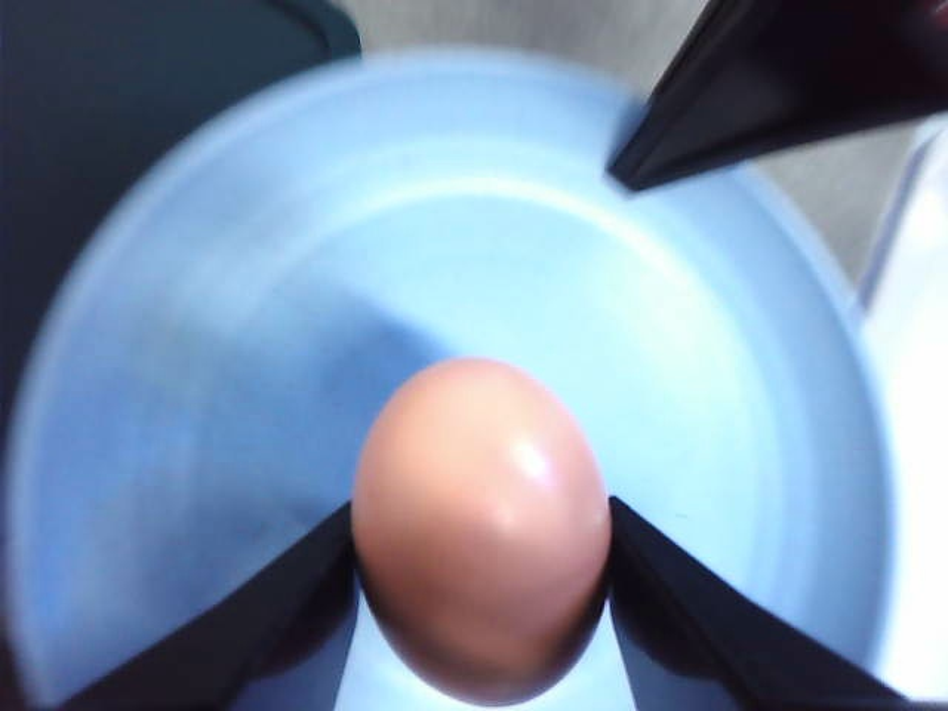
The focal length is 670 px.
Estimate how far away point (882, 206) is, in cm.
29.4
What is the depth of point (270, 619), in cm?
8.3
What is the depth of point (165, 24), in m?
0.26
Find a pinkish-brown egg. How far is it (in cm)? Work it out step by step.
Position in the image: (482, 507)
Edges: (354, 531), (609, 531)
Apparent size = 609 - 354 = 255 px
Real size ≈ 3.8 cm
Distance = focal length * real size / apparent size = 670 * 3.8 / 255 = 10.0 cm
